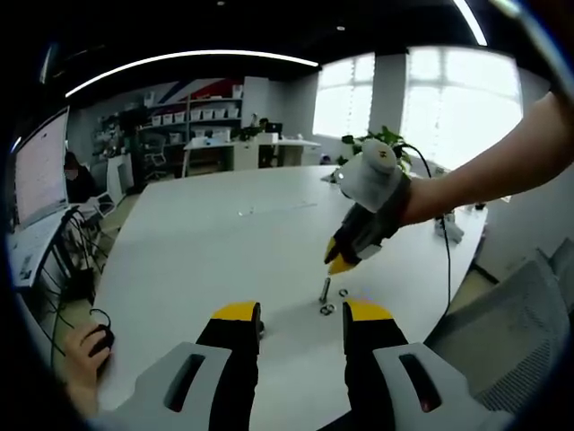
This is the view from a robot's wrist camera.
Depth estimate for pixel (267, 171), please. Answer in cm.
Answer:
111
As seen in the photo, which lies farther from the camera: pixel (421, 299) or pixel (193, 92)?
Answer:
pixel (193, 92)
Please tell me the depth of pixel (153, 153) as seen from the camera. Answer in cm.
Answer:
376
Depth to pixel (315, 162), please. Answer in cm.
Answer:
329
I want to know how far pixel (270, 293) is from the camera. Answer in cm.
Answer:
34
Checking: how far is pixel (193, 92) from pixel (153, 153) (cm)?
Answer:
202
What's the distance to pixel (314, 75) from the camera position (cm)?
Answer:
385
